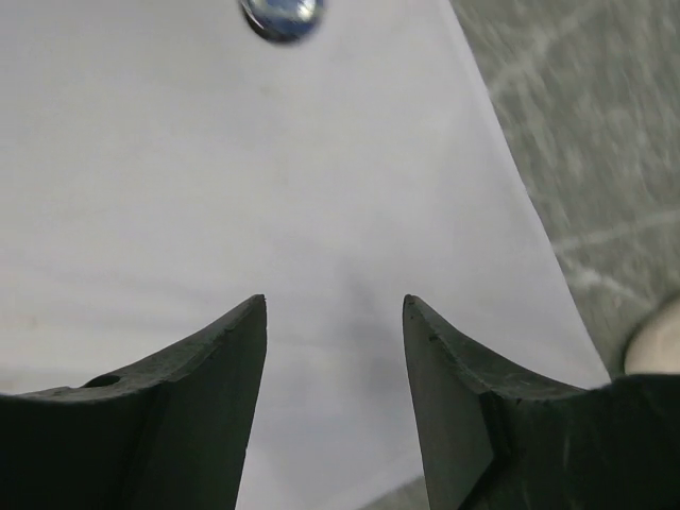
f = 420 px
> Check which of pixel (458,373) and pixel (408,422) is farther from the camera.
It would be pixel (408,422).
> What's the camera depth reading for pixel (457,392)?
It's 7.2 cm away.
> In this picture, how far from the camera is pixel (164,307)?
Its depth is about 24.2 cm.
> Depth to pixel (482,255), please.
26.5 cm.
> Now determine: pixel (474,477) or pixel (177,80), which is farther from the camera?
It's pixel (177,80).
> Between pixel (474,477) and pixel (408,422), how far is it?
Looks like 22.8 cm.
